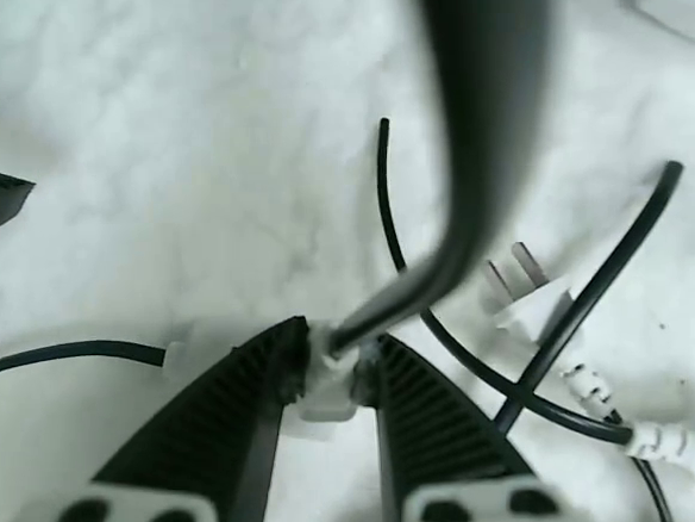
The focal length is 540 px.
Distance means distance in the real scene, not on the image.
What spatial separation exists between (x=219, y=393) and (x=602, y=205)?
0.410 feet

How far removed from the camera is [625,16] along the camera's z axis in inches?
6.70

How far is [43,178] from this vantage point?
0.568 feet

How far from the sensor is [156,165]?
6.77 inches

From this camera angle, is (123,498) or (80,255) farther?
(80,255)

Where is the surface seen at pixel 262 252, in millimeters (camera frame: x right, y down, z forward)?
(-26, -3, 166)

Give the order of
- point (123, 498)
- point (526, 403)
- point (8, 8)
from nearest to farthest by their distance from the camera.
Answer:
point (123, 498) < point (526, 403) < point (8, 8)

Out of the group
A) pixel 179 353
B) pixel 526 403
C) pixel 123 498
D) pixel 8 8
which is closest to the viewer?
pixel 123 498

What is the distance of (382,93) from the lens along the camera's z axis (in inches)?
6.74

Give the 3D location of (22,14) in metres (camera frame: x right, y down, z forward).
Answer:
(-0.109, -0.083, 0.181)

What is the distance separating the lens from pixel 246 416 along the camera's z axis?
0.322 ft

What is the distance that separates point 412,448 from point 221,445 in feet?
0.105

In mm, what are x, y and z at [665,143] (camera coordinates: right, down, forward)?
(98, -36, 164)

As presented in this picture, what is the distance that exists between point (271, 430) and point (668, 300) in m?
0.122

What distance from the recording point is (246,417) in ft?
0.320

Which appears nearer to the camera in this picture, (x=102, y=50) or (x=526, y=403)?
(x=526, y=403)

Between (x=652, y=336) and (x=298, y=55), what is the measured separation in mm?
139

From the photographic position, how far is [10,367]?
16.5cm

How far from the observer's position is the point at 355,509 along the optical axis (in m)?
0.154

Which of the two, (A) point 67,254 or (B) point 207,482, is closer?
(B) point 207,482

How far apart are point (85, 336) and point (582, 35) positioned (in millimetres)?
181

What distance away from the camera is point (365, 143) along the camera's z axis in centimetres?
16.9

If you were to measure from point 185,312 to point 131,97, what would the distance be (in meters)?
0.073
